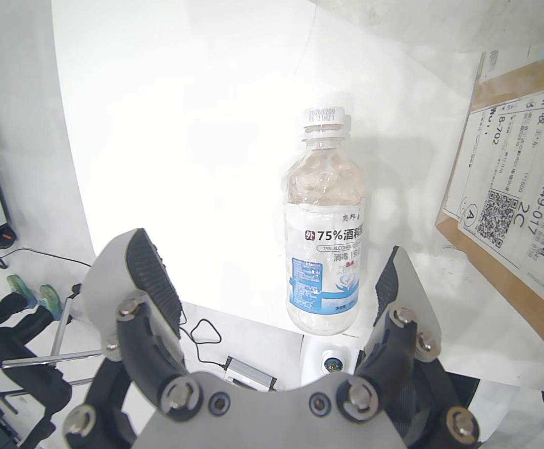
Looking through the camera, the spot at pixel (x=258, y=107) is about 0.210 metres away.
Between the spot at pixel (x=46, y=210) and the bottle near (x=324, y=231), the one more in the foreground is the bottle near (x=324, y=231).
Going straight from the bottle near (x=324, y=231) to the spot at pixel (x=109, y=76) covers 0.267 metres.
